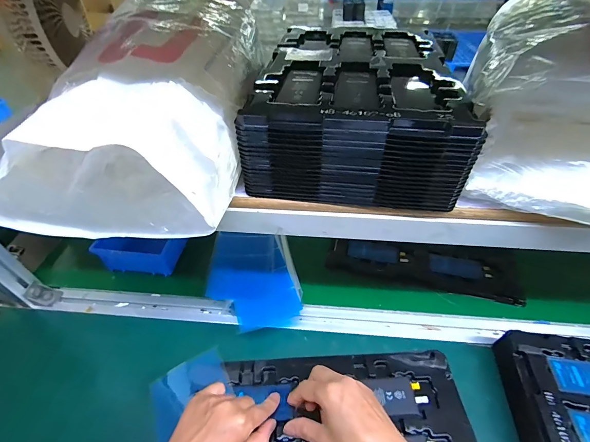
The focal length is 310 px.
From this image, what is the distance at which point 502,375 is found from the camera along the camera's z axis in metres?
0.43

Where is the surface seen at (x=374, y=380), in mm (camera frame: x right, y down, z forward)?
(103, 205, 398)

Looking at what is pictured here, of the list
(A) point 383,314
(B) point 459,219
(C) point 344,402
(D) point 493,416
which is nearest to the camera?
(C) point 344,402

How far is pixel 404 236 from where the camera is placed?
1.197ft

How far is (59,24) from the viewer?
15.79 inches

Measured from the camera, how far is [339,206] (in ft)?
1.16

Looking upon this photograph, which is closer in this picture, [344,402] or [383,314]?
[344,402]

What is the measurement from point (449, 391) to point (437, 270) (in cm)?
21.3

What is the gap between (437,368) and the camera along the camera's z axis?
0.40 meters

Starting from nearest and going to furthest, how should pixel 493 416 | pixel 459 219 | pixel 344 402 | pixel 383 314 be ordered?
pixel 344 402 < pixel 459 219 < pixel 493 416 < pixel 383 314

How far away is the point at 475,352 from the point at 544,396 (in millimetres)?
92

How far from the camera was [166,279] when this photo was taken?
0.65 meters

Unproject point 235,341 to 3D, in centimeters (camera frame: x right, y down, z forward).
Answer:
(-9.1, 18.5, 47.5)

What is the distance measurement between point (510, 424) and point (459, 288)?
0.659 ft

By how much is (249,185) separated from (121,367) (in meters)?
0.34

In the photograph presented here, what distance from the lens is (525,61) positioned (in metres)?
0.32

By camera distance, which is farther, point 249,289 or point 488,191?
point 249,289

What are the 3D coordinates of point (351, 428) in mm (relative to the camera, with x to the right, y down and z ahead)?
(54, 196, 291)

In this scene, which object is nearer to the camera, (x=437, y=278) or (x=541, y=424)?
(x=541, y=424)

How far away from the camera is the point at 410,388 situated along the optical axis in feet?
1.28

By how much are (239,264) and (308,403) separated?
0.23m

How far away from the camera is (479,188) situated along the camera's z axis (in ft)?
1.07

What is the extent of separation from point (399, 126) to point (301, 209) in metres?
0.14
